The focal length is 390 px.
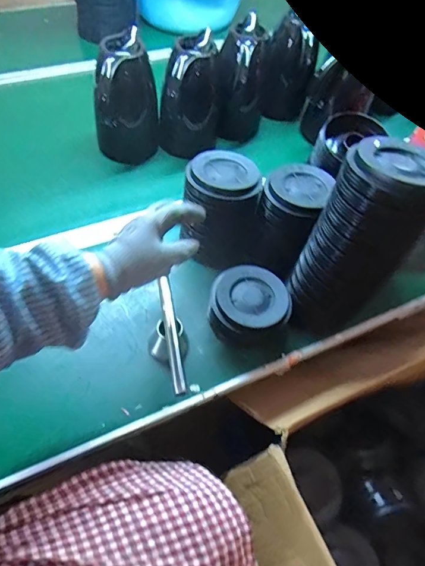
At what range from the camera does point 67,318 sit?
37.3 centimetres

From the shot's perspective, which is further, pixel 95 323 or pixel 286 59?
pixel 286 59

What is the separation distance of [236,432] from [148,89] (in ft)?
2.838

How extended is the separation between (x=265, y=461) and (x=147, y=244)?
0.364 metres

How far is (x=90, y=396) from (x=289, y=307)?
322 millimetres

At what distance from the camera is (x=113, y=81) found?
0.711m

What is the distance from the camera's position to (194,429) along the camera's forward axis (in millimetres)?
1060

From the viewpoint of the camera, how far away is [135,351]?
1.932 feet

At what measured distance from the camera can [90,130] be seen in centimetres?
83.9

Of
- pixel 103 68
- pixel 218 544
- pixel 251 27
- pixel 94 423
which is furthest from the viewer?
pixel 251 27

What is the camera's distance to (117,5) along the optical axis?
1073mm

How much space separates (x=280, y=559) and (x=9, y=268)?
20.25 inches

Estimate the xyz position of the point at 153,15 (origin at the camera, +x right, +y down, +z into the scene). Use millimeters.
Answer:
(-170, -753, 1131)

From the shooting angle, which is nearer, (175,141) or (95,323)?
(95,323)

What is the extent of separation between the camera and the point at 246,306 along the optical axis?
0.592 m

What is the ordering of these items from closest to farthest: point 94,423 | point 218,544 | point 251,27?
point 218,544
point 94,423
point 251,27

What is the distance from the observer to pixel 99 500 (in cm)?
38.3

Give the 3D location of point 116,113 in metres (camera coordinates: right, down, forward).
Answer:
(-0.186, -0.326, 0.754)

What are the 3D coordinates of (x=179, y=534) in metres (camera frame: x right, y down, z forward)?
(-0.033, 0.250, 0.366)

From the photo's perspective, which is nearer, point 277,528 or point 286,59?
point 277,528

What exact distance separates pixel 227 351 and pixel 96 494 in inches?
11.49

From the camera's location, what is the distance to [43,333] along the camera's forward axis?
360mm

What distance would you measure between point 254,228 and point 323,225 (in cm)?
15.9
